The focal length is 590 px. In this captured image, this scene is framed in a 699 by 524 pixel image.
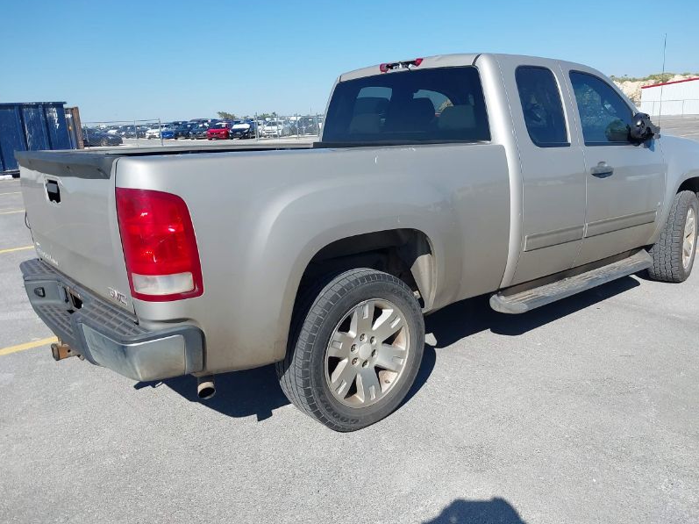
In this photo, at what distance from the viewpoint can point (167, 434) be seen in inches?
124

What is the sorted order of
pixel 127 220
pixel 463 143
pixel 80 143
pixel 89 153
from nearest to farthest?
pixel 127 220 → pixel 89 153 → pixel 463 143 → pixel 80 143

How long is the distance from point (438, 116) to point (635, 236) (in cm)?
196

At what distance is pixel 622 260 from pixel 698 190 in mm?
1509

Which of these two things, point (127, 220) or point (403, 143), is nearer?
point (127, 220)

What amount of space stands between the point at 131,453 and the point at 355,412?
114 cm

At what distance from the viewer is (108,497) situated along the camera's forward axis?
2627mm

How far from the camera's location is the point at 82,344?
271cm

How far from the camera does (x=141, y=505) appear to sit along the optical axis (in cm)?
257

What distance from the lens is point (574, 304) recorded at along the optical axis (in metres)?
5.08

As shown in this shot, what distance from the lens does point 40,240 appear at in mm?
3547

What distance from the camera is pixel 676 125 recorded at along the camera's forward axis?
41082 mm

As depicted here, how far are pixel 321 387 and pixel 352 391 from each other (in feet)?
1.04

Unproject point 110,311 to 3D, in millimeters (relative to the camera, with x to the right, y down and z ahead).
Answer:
(-1102, 227, 2749)

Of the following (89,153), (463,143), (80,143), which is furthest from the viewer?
(80,143)

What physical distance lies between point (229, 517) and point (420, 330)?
139cm

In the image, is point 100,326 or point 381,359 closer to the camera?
point 100,326

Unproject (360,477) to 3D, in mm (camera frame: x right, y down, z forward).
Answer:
(53, 999, 2731)

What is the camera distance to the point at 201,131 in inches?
1590

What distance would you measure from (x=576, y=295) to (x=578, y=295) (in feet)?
0.05

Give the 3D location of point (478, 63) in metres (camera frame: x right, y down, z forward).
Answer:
(0.82, -1.26, 3.78)

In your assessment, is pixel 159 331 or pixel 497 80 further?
pixel 497 80

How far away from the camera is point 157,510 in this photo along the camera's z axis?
2.53 metres
